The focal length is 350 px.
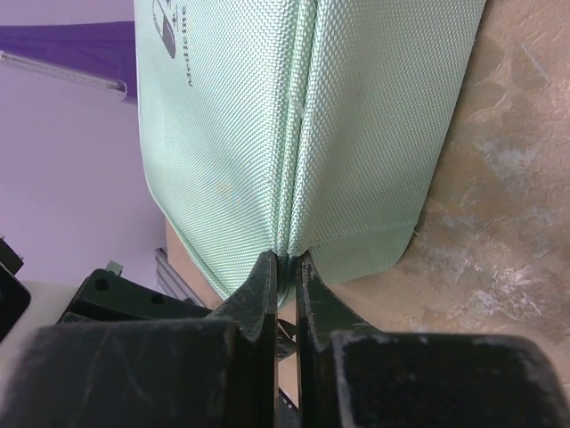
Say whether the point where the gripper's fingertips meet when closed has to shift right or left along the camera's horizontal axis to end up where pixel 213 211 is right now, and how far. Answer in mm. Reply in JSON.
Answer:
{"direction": "left", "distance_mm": 38}

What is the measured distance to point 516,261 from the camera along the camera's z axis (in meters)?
0.148

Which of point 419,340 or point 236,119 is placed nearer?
point 419,340

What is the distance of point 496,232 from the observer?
154mm

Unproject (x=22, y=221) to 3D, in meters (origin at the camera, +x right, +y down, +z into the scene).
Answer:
(-0.442, 0.003, 0.567)

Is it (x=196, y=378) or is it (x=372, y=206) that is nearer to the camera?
(x=196, y=378)

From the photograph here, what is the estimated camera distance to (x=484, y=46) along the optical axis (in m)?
0.147

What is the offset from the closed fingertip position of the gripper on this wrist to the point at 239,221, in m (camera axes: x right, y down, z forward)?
(-0.022, -0.017, 0.006)

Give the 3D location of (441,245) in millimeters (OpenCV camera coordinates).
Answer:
(76, 13, 178)

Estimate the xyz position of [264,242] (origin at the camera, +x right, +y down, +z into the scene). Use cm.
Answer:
(-1.1, 0.9, 14.1)

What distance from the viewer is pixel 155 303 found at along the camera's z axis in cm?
20.2

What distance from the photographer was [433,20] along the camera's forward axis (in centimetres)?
12.7

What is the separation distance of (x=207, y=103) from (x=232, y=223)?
5.4 cm

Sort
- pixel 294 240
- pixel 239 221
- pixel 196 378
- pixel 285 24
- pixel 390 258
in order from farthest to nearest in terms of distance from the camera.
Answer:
pixel 390 258
pixel 239 221
pixel 294 240
pixel 285 24
pixel 196 378

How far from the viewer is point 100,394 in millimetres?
30

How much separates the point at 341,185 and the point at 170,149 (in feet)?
0.386

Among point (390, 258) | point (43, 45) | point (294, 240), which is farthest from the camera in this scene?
point (43, 45)

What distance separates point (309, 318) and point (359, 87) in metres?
0.083

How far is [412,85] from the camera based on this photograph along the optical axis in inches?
5.37

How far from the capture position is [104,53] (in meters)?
0.429

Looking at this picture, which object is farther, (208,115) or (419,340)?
(208,115)

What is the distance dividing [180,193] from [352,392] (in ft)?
0.640

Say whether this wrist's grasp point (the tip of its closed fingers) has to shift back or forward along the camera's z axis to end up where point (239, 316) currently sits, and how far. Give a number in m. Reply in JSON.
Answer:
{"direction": "back", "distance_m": 0.068}

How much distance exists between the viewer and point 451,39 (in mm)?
135

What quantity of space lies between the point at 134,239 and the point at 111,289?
20.16 inches

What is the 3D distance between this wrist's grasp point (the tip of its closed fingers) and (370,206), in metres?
0.045

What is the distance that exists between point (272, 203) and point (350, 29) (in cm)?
6.3
